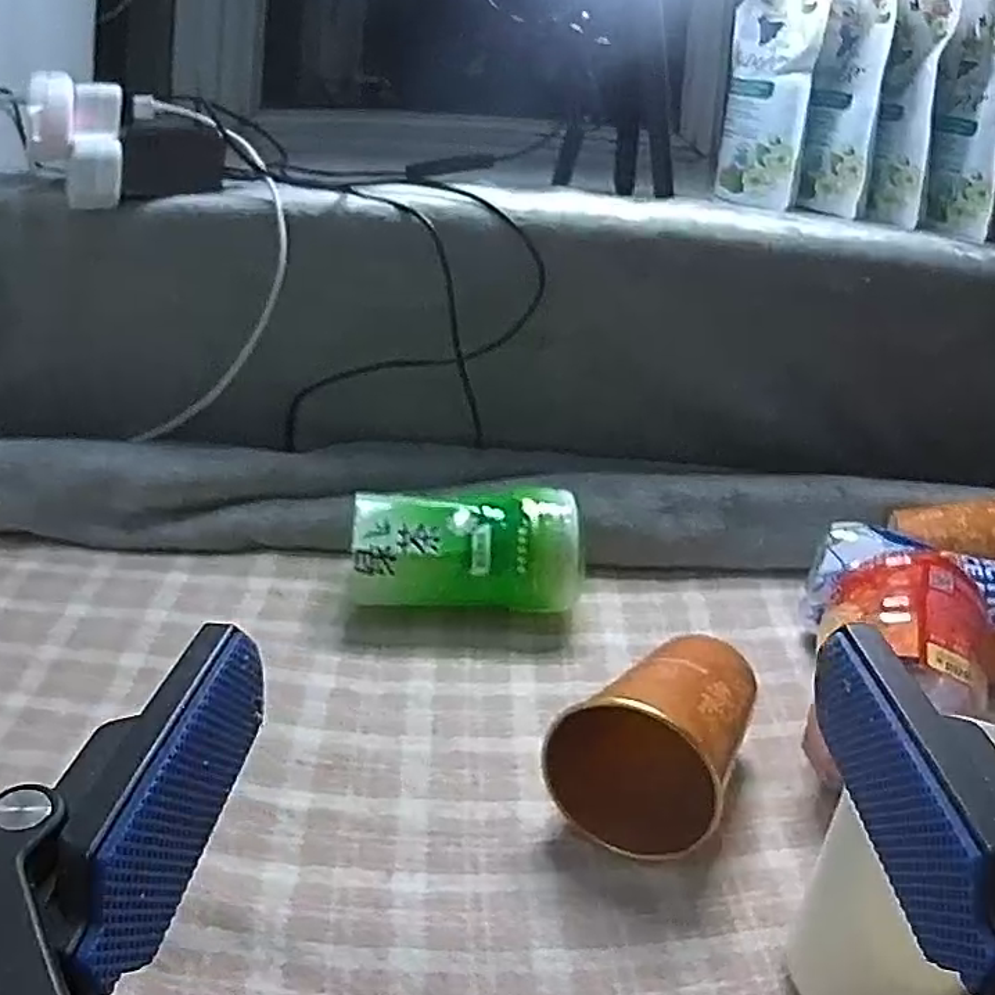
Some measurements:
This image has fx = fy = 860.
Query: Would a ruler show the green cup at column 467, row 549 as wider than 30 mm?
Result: Yes
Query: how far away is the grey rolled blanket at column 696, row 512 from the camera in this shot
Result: I'd say 485 mm.
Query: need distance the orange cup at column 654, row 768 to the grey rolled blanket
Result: Straight line: 185 mm.
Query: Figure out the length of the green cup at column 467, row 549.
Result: Estimated 113 mm.
